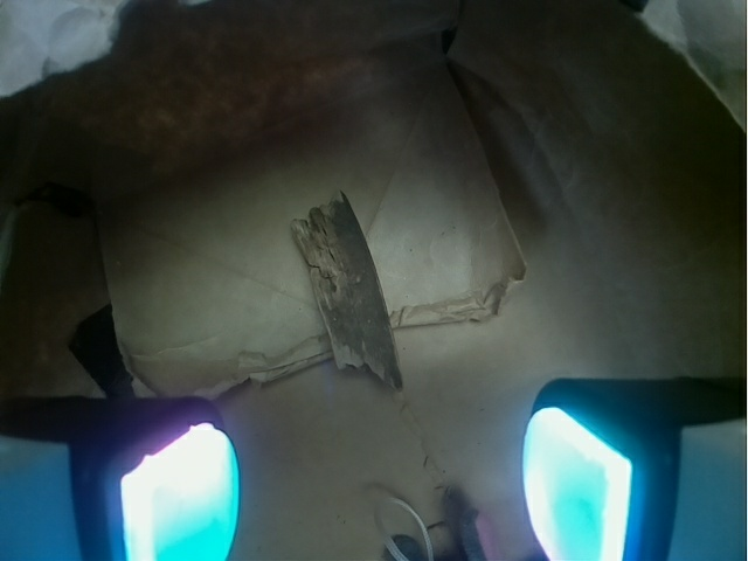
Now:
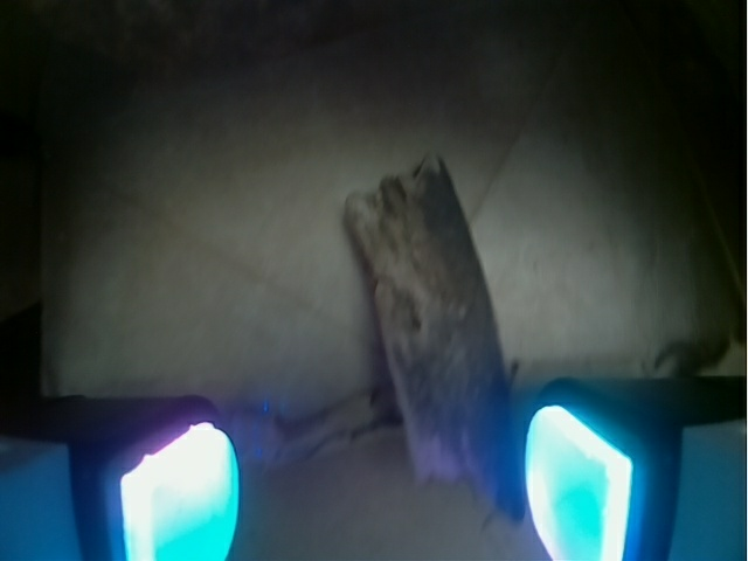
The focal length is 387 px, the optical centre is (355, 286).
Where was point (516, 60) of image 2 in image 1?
[388, 124]
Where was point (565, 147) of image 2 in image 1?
[422, 176]
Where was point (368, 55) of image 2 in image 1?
[299, 131]
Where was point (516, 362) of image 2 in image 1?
[403, 307]
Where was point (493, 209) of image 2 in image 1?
[382, 219]
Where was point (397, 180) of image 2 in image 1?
[319, 209]
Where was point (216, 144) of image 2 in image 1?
[211, 195]
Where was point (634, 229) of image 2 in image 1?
[468, 221]
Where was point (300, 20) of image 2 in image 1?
[254, 114]
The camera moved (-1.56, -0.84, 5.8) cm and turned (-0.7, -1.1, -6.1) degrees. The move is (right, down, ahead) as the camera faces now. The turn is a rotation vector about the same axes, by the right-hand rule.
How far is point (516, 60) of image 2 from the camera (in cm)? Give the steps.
Same point in image 1: (388, 124)
Lens distortion: too large to triangulate
Estimated depth: about 8.8 cm
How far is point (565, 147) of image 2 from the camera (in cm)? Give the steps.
Same point in image 1: (422, 176)
Lens distortion: small
Without the rotation = (422, 176) rotated by (0.7, 1.1, 6.1) degrees = (442, 179)
Shift in x = 442 - 565 = -123 px
Pixels from centre = 442 - 355 = 87 px
Depth = (focal length * move right - pixels from centre * move ahead) / shift = (387 * (-1.56) - 87 * 5.8) / (-123) = (-603.72 - 504.6) / (-123) = -1108.32 / (-123) = 9.0 cm
